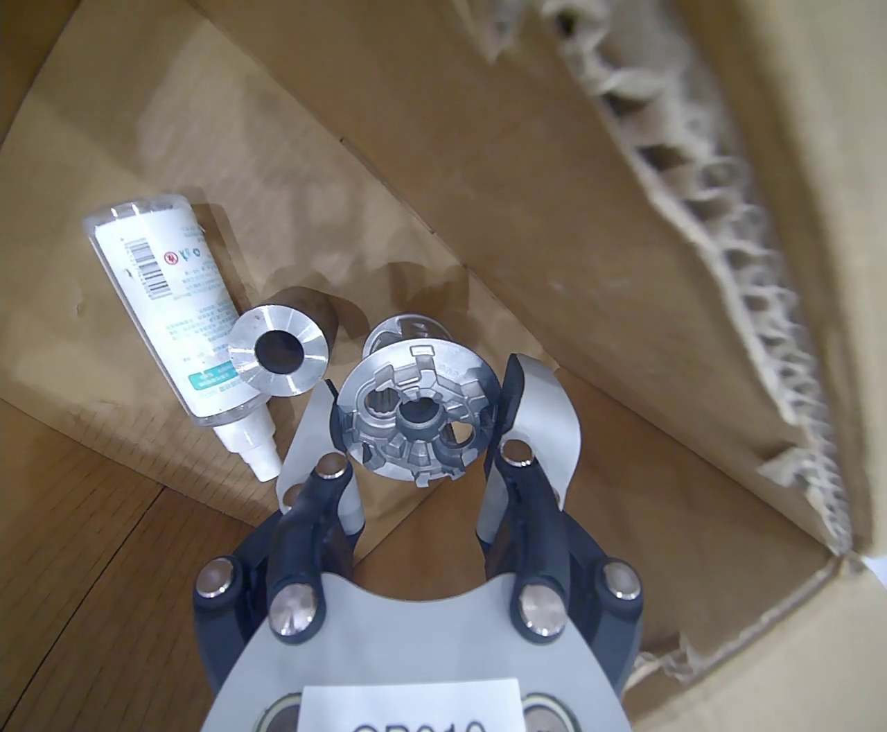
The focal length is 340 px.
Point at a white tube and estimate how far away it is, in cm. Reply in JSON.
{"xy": [173, 292], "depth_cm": 12.8}
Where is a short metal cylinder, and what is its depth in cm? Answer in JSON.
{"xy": [278, 351], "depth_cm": 13.9}
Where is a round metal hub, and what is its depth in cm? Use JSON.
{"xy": [416, 423], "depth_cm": 10.5}
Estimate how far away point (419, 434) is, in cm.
10.5
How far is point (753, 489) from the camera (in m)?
0.100
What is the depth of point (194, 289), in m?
0.133
